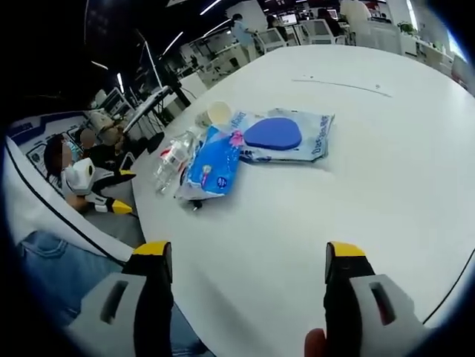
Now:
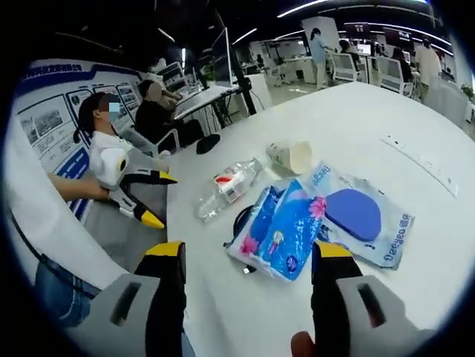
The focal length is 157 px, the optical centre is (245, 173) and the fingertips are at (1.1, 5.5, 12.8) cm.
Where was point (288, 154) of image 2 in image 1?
[207, 114]
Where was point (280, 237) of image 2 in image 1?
[209, 168]
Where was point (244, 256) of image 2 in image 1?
[186, 194]
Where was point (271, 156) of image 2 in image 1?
[199, 124]
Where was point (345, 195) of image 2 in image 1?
[261, 125]
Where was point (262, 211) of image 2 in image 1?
[195, 160]
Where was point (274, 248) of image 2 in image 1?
[206, 178]
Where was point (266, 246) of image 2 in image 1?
[197, 177]
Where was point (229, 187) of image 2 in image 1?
[170, 156]
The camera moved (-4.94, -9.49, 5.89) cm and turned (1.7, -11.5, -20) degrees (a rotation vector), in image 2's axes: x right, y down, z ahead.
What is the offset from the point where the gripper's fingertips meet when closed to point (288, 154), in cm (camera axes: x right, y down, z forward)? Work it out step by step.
Same point in image 1: (207, 114)
Lens distortion: too large to triangulate
Depth by eye ≈ 27.4 cm
Right of the camera ≈ 7.7 cm
Down from the camera ≈ -3.5 cm
Offset = (right, down, depth) - fingertips = (7.7, -3.5, 27.4) - (1.1, 5.5, 12.8) = (6.6, -9.0, 14.6) cm
Between the fingers? no
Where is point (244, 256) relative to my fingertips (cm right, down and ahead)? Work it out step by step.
Same point in image 1: (186, 194)
Lens distortion: too large to triangulate
Depth by eye ≈ 18.2 cm
Right of the camera ≈ -0.1 cm
Down from the camera ≈ 10.7 cm
Offset = (right, down, depth) - fingertips = (-0.1, 10.7, 18.2) - (1.1, 5.5, 12.8) = (-1.2, 5.2, 5.4) cm
Between the fingers? no
